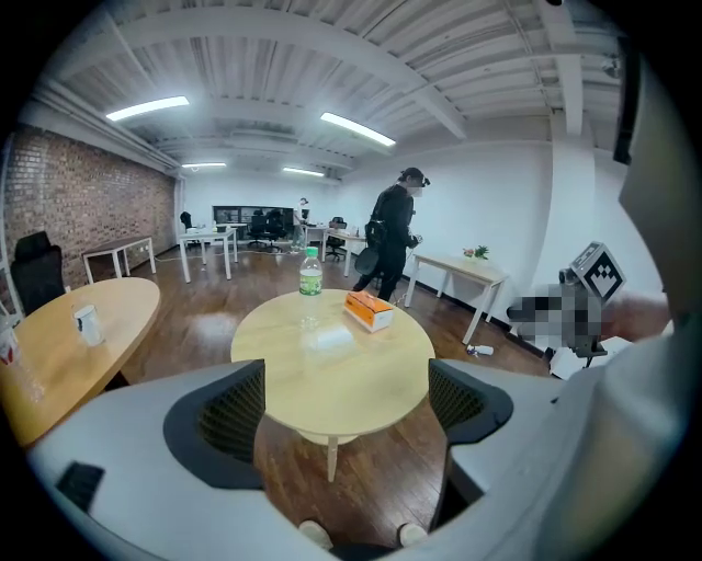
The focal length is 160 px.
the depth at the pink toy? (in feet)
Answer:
not in view
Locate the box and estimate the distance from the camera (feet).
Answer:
(368, 311), 1.6 ft
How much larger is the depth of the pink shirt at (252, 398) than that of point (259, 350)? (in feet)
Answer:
no pink shirt in view
